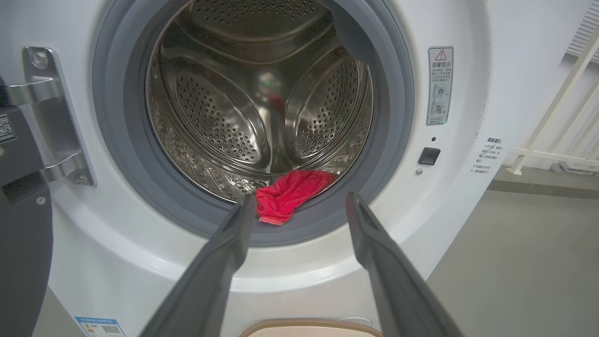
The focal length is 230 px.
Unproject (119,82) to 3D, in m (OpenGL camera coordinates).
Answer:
(-0.159, 0.074, -0.197)

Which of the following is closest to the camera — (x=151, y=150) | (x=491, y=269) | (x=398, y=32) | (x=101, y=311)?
(x=398, y=32)

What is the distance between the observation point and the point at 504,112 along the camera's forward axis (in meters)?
0.237

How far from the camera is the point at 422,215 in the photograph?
31.0 centimetres

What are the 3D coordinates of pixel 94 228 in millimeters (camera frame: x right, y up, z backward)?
(-244, -75, -265)

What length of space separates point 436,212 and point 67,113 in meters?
0.428

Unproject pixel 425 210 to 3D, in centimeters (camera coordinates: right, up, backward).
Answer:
(17.2, -6.2, -30.8)

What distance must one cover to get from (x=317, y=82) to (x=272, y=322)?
1.567ft

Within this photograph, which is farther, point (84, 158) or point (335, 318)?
point (335, 318)

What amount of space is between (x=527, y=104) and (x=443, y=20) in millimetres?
138

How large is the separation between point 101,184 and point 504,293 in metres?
0.999

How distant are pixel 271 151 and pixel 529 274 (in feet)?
3.120

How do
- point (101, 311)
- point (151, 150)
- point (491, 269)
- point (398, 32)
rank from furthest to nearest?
point (491, 269)
point (101, 311)
point (151, 150)
point (398, 32)

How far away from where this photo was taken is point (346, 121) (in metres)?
0.564

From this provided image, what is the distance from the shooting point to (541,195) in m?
1.188

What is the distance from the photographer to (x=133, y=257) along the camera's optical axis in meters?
0.292

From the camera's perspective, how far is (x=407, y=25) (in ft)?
0.659

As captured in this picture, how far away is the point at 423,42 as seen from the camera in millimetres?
210

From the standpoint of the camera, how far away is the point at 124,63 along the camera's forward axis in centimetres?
19.0

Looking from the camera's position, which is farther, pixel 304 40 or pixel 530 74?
pixel 304 40

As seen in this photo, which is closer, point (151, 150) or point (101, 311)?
point (151, 150)

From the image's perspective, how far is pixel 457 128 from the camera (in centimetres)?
25.8

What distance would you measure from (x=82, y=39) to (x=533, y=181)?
5.934ft
